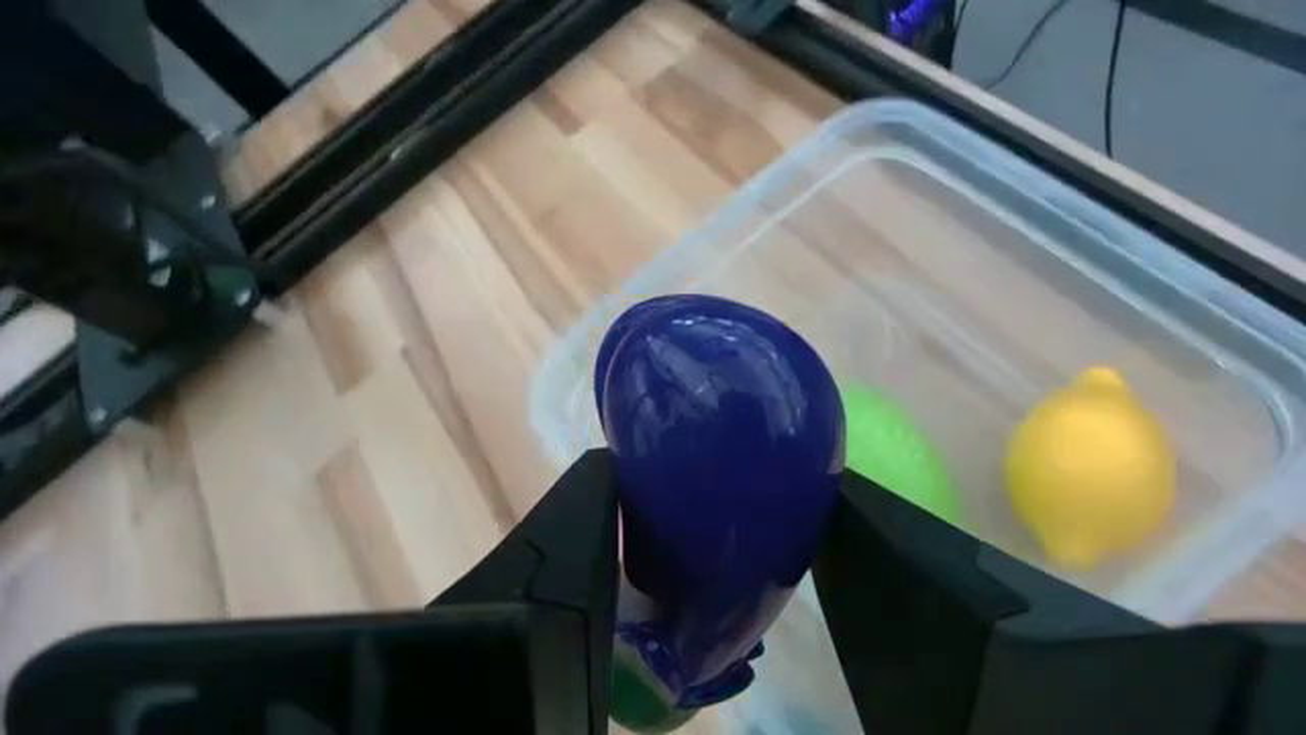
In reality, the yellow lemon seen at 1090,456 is 4.5 cm wide.
